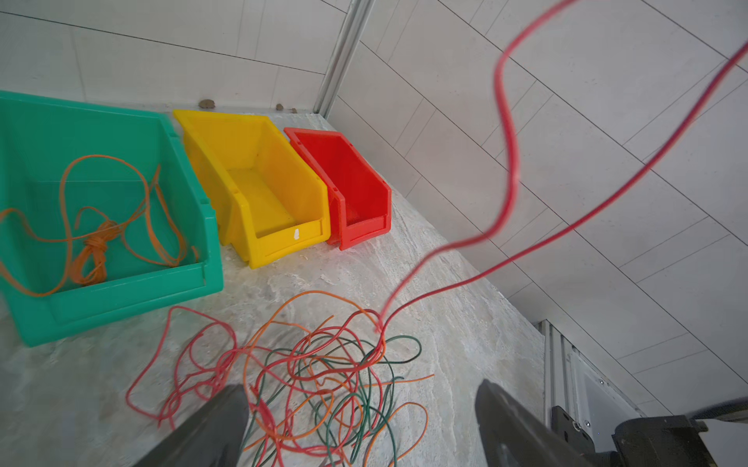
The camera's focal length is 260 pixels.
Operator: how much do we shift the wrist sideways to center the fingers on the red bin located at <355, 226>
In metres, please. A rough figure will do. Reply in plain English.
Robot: The side offset from the fingertips to the red bin located at <355, 226> works out to 0.01 m to the left.
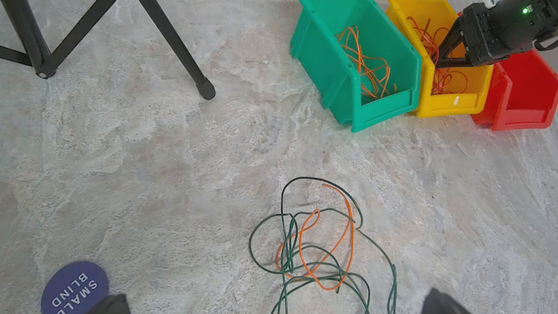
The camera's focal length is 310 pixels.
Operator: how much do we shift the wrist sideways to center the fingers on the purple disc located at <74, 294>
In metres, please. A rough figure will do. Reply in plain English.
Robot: The side offset from the fingertips to the purple disc located at <74, 294> works out to 0.16 m to the left.
